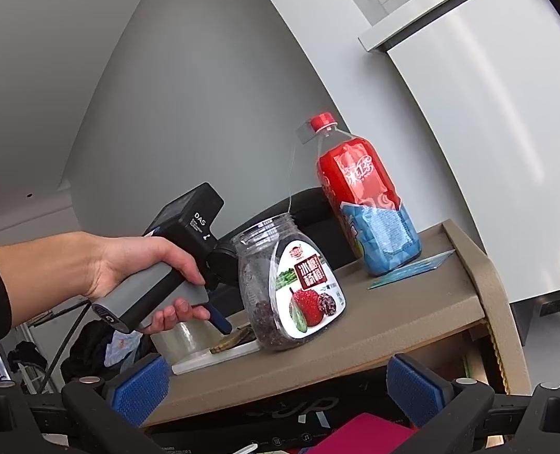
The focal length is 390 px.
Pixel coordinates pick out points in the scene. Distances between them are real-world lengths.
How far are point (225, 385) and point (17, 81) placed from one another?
117.46 inches

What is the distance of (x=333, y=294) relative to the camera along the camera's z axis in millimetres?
340

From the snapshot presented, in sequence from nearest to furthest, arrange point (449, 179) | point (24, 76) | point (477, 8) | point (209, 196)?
point (209, 196), point (477, 8), point (449, 179), point (24, 76)

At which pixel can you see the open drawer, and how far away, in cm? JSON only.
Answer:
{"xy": [354, 437], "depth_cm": 25.1}

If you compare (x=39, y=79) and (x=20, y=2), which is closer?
(x=20, y=2)

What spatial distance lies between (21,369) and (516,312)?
14.016 feet

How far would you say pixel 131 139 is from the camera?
2924 mm

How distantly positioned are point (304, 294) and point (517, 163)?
2.504 ft

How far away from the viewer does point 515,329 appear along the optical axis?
0.208 metres

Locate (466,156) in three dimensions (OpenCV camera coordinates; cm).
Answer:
(46.7, -18.6, 88.7)

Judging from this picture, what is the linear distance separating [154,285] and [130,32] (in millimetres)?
2816

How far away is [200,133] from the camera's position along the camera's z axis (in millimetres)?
2371

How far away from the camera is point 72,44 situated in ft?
7.481

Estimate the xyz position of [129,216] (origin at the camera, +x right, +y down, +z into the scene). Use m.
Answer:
(-1.357, -0.115, 3.336)

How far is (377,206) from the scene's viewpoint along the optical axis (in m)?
0.451

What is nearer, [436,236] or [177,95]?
[436,236]

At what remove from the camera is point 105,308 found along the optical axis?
12.42 inches

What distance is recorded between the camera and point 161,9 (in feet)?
7.276
